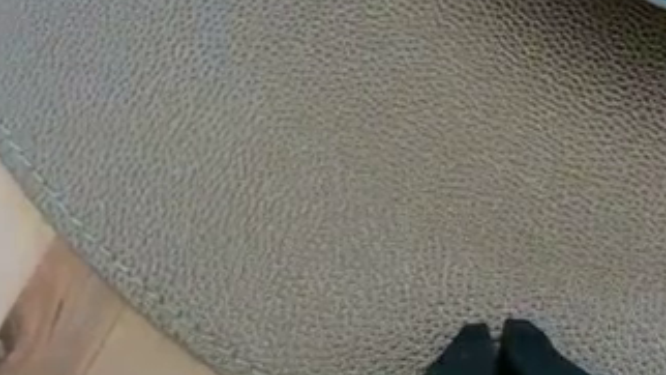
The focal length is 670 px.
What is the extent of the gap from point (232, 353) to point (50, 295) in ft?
0.099

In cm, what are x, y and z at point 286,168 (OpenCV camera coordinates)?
(-0.7, -0.3, 11.6)

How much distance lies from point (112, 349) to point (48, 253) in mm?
20

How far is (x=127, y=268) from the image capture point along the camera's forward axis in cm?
11.1

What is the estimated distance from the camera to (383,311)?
0.106 metres

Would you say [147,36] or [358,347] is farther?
[147,36]

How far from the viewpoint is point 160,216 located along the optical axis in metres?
0.113

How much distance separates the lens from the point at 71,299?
0.110m

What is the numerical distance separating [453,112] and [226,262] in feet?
0.150

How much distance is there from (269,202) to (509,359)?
48 mm

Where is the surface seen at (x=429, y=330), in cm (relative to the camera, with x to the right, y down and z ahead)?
(1.5, 2.3, 10.4)

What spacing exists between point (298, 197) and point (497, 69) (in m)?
0.042

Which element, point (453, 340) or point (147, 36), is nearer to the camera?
point (453, 340)

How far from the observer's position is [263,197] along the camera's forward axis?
0.114m

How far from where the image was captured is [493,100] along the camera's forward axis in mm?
116

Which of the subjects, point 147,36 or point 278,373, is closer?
point 278,373

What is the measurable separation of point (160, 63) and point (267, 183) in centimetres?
2.9

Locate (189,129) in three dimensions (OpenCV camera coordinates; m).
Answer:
(-0.023, -0.009, 0.118)

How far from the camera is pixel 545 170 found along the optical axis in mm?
113

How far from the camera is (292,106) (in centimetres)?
11.9

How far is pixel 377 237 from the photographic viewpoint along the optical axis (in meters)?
0.111
